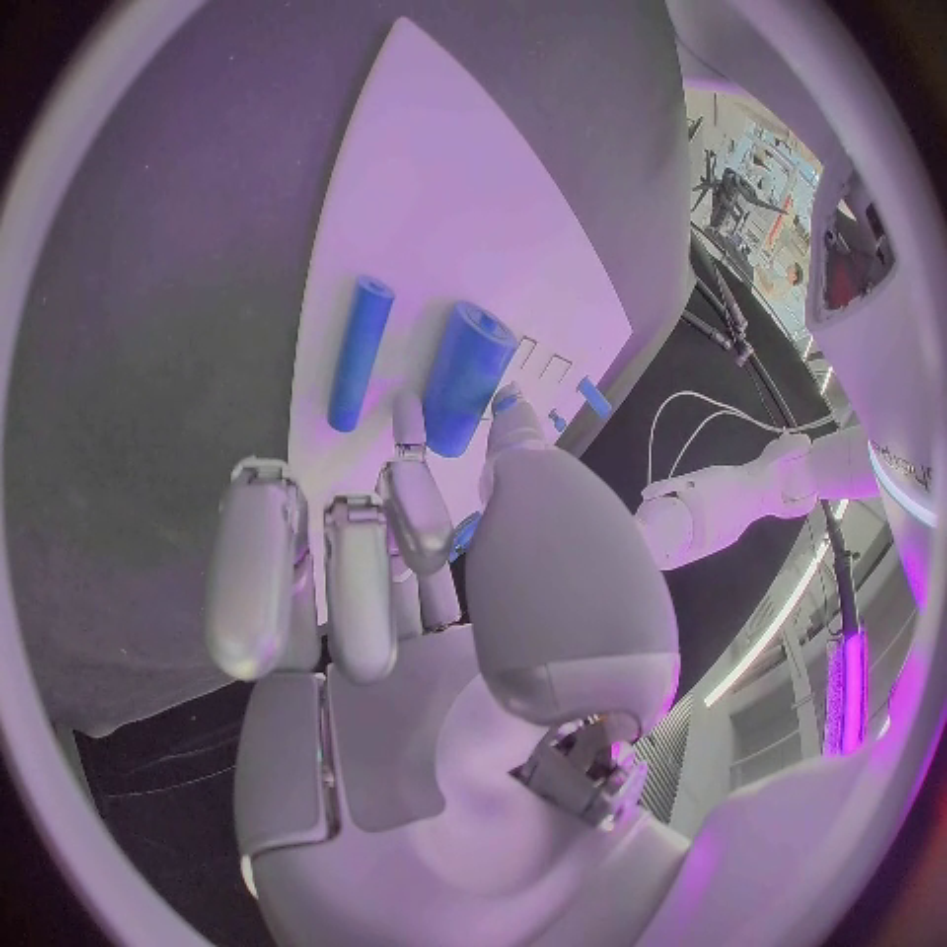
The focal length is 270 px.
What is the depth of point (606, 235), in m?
0.149
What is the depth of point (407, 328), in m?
0.109
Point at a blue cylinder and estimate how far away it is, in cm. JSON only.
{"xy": [474, 354], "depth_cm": 10.9}
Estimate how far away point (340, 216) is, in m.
0.063
